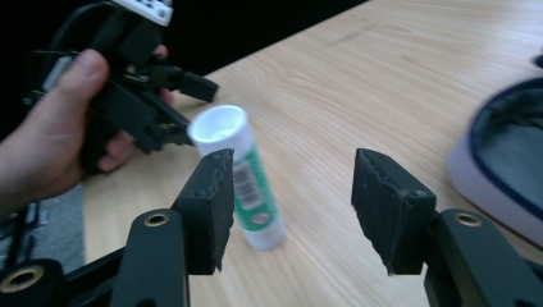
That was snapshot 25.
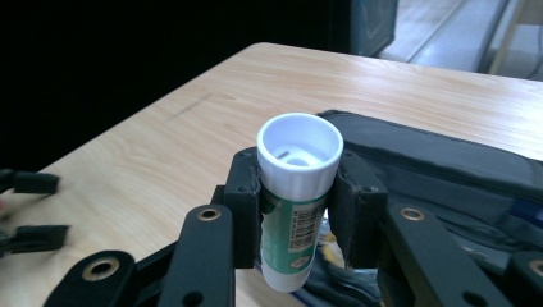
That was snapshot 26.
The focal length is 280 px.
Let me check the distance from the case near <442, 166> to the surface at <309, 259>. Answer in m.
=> 0.144
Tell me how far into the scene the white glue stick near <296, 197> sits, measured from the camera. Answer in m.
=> 0.083
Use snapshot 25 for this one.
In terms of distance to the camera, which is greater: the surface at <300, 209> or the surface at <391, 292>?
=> surface at <300, 209>
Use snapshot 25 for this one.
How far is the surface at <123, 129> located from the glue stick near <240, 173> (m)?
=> 0.131
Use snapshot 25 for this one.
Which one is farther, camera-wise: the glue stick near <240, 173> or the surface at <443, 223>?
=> glue stick near <240, 173>
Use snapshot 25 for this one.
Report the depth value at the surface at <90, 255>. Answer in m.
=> 0.208
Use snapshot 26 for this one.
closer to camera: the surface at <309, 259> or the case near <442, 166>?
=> surface at <309, 259>
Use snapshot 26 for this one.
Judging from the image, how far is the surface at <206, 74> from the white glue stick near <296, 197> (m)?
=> 0.468
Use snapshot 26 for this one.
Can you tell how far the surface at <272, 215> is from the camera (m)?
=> 0.091
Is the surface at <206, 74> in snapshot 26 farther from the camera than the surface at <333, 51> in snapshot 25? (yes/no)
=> Yes.
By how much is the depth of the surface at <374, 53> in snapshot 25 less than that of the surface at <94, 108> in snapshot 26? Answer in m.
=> 0.430
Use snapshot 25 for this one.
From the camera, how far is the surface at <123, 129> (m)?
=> 0.218
